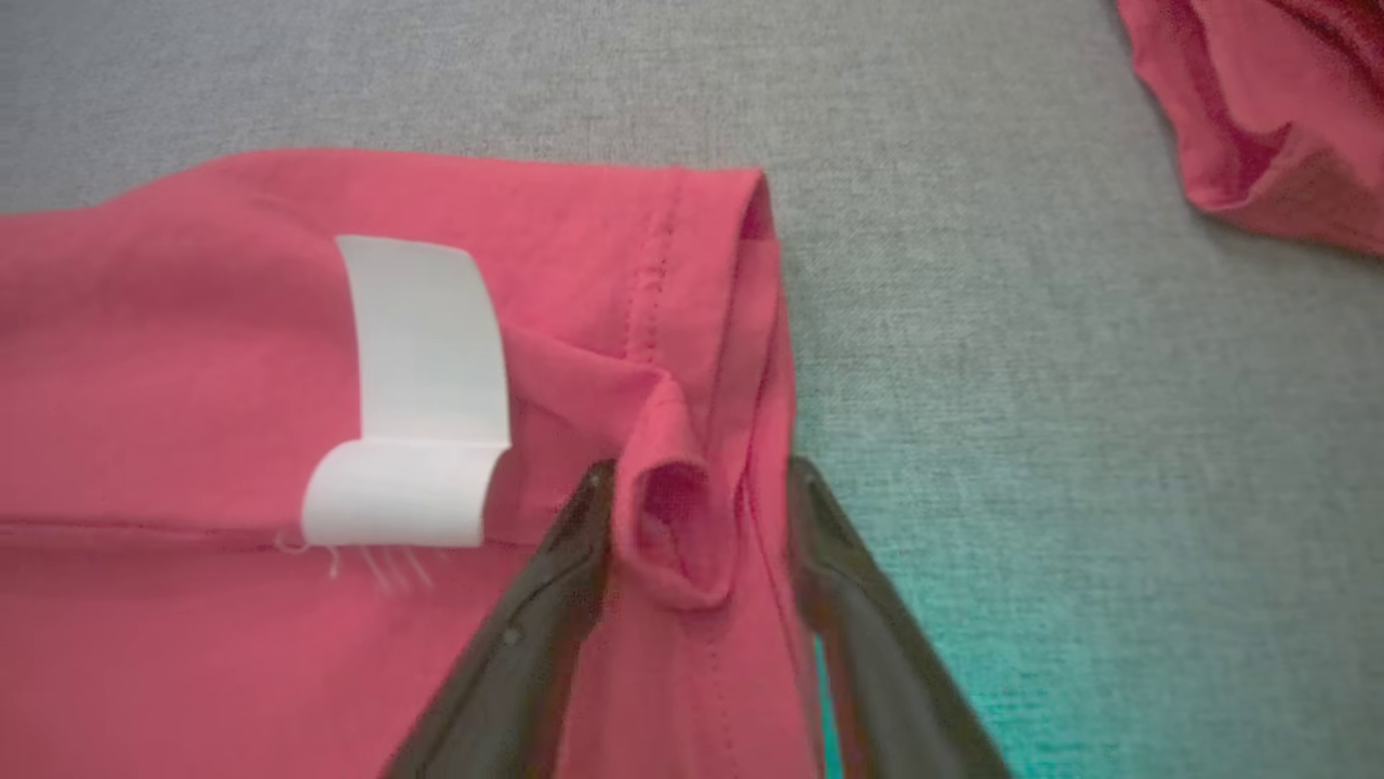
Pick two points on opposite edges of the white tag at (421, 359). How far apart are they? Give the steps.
Physical size: about 5.3 cm
Edges: (398, 544), (436, 244)
Size in pixels = sqrt((436 - 398)^2 + (544 - 244)^2) = 302 px
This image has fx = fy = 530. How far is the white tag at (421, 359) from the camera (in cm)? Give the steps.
Depth = focal length * physical size / size in pixels = 530 * 5.3 / 302 = 9.3 cm
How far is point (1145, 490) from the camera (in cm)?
9.6
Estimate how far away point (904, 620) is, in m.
0.070
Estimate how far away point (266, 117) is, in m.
0.136
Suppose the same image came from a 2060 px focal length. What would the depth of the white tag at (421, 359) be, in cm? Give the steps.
Depth = focal length * physical size / size in pixels = 2060 * 5.3 / 302 = 36.2 cm
